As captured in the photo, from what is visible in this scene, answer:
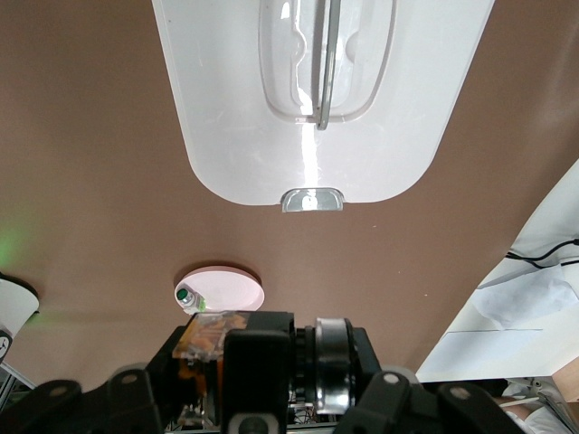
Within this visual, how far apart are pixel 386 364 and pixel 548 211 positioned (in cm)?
69.3

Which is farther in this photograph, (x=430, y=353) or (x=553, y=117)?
(x=430, y=353)

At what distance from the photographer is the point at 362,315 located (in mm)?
866

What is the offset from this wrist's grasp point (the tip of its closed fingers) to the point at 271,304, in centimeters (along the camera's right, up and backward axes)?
(-3.6, -12.8, -63.6)

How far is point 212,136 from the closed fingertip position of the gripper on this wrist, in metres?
0.204

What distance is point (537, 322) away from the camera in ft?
3.213

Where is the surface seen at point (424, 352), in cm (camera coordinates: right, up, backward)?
(40.4, -40.1, -106.5)

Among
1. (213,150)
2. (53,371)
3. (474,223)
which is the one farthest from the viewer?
(53,371)

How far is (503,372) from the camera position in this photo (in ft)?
4.136

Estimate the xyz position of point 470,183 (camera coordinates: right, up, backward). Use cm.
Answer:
(29.2, 6.2, -57.1)

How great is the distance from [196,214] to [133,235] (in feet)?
0.408

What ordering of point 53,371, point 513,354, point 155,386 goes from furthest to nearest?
point 513,354, point 53,371, point 155,386

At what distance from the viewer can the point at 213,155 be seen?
0.319 meters

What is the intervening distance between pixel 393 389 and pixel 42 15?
466mm

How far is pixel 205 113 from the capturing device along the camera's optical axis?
0.946 ft

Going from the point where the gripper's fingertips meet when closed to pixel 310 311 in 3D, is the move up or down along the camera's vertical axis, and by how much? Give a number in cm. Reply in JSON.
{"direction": "down", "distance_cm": 15.4}

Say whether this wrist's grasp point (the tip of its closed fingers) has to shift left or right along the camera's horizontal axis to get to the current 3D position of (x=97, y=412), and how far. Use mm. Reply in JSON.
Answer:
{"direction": "left", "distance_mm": 48}

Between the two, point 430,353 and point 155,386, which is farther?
point 430,353

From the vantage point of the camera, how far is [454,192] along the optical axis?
584 millimetres

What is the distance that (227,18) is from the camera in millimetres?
239

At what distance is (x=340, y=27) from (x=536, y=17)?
0.295 m

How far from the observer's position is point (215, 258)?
0.665 metres

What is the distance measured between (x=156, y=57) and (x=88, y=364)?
91.6 centimetres

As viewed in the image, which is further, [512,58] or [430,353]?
[430,353]

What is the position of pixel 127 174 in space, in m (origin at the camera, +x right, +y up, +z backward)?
(-0.241, 0.068, -0.510)

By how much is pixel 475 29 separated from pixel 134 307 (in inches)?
30.81

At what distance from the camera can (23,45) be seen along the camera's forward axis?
1.246 feet
